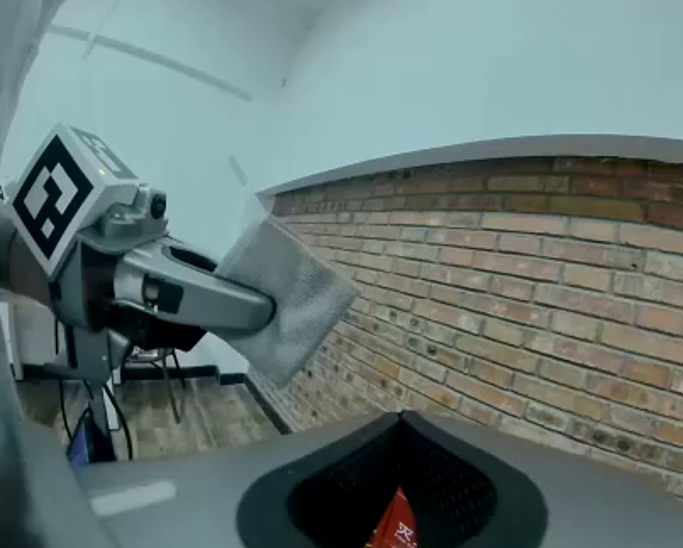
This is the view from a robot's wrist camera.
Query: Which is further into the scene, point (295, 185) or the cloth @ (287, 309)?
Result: Point (295, 185).
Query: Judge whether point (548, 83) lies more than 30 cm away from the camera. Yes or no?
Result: Yes.
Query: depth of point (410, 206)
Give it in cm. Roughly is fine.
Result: ~88 cm.
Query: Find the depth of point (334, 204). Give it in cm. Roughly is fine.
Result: ~127 cm.
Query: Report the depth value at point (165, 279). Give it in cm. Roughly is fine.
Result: ~15 cm.
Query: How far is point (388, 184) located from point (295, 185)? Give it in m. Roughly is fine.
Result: ~0.70 m.
